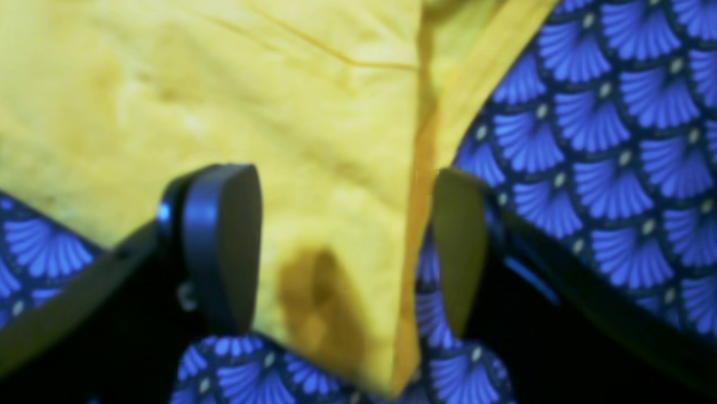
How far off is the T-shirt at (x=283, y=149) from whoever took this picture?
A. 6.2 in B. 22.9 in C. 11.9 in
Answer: A. 6.2 in
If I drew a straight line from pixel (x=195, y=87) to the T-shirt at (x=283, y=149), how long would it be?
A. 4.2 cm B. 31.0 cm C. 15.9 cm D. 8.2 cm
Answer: A. 4.2 cm
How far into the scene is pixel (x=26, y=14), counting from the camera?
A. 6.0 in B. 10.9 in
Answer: A. 6.0 in
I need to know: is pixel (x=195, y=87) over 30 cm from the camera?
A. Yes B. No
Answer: B. No
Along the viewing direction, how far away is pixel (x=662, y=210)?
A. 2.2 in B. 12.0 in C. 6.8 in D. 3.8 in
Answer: C. 6.8 in
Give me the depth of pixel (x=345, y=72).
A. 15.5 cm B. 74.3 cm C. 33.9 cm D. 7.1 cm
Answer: A. 15.5 cm
